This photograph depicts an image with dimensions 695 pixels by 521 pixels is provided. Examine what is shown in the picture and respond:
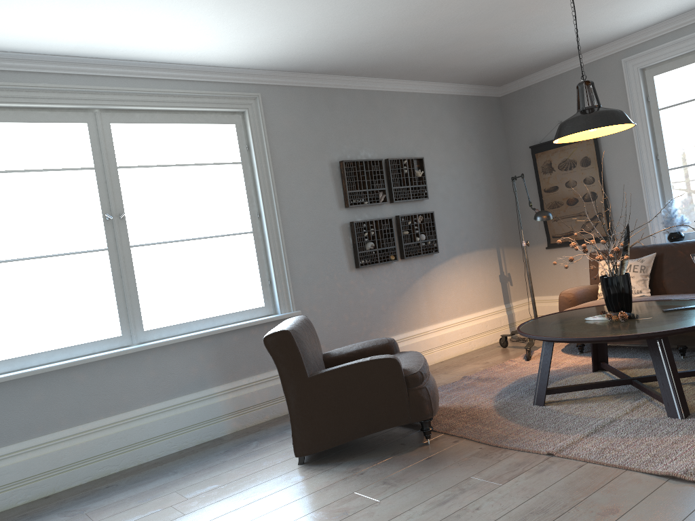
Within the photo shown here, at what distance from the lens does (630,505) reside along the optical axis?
2377mm

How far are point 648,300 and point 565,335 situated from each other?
3.93 ft

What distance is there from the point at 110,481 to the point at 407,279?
3062 millimetres

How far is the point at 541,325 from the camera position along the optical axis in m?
4.01

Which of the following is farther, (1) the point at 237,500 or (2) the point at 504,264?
(2) the point at 504,264

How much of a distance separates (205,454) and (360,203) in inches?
98.1

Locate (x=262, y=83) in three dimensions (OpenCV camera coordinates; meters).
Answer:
(-0.70, -1.41, 4.91)

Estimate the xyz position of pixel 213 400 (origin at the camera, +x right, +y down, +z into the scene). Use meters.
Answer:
(-0.98, 1.05, 4.38)

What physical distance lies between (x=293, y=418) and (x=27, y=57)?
2.81 metres

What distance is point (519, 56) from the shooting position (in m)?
5.65

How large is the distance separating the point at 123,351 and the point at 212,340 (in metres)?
0.67

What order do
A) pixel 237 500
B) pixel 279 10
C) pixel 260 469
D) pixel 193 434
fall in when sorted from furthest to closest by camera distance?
pixel 193 434 → pixel 279 10 → pixel 260 469 → pixel 237 500

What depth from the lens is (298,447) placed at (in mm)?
3453

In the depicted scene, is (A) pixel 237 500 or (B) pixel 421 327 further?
(B) pixel 421 327

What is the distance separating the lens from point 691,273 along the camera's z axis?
4833mm

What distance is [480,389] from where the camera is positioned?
4435 millimetres

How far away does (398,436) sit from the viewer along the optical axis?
3710mm

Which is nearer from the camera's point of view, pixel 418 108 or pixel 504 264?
pixel 418 108

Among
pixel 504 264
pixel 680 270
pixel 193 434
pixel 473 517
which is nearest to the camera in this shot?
pixel 473 517

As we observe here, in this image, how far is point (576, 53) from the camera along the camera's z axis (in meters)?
5.87

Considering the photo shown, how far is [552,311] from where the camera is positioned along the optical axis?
21.6 feet

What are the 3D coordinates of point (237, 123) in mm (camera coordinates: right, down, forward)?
(-874, -1059, 4799)

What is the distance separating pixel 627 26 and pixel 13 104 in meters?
4.89
